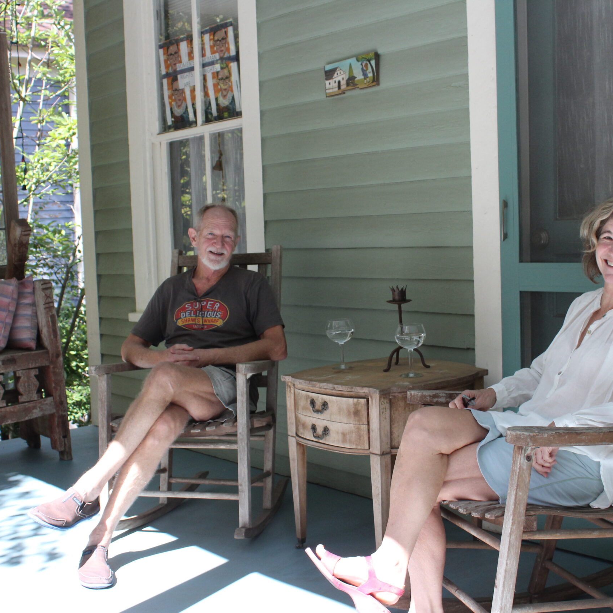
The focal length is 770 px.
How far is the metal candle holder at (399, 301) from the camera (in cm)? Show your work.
Endpoints: (391, 286), (398, 363)
Actual size ≈ 27.6 cm
Apparent size = √((398 − 391)² + (363 − 286)²) = 77 px
Depth = focal length × actual size / apparent size = 770 × 27.6 / 77 = 276.0 cm
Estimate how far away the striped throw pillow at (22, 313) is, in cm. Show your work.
Endpoints: (29, 276), (21, 348)
Actual size ≈ 39.2 cm
Apparent size = √((29 − 21)² + (348 − 276)²) = 72 px
Depth = focal length × actual size / apparent size = 770 × 39.2 / 72 = 419.2 cm
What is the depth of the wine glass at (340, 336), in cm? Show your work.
Endpoints: (341, 319), (341, 369)
Actual size ≈ 18.4 cm
Apparent size = 369 − 319 = 50 px
Depth = focal length × actual size / apparent size = 770 × 18.4 / 50 = 283.4 cm
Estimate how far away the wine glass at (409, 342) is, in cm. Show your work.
Endpoints: (411, 323), (410, 377)
Actual size ≈ 18.0 cm
Apparent size = √((411 − 410)² + (377 − 323)²) = 54 px
Depth = focal length × actual size / apparent size = 770 × 18.0 / 54 = 256.7 cm
